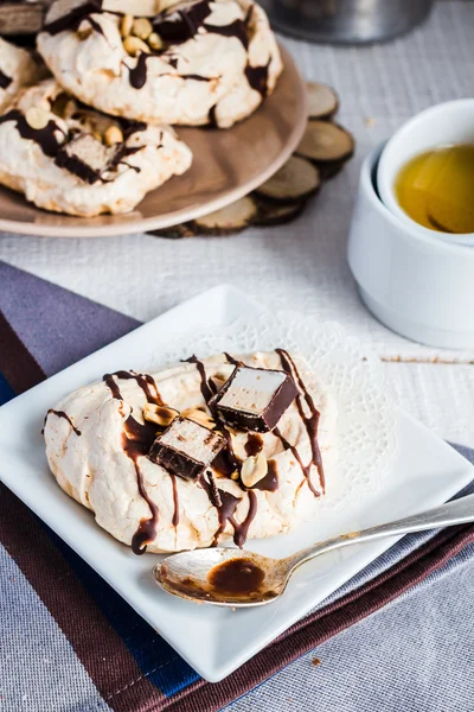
Could you estimate how far the chocolate square piece @ (x=255, y=398) is from the camera (inches)? Roughly is fine. Just the number.
19
Is the meringue dessert @ (x=198, y=451) less than 36 inches away from where the picture was taken? True or false?
True
the camera and the caramel sauce @ (x=236, y=577) less than 10 inches apart? True or false?
False
Determine whether the spot at (x=177, y=436) or the spot at (x=102, y=11) is closer to the camera.
spot at (x=177, y=436)
What is the Euclidean distance between the spot at (x=401, y=368) and the caramel sauce @ (x=236, y=577) (inches)? Roughly is fine. Just the number.
6
Less than 30 inches between the lens and the spot at (x=401, y=368)? True or false?
True
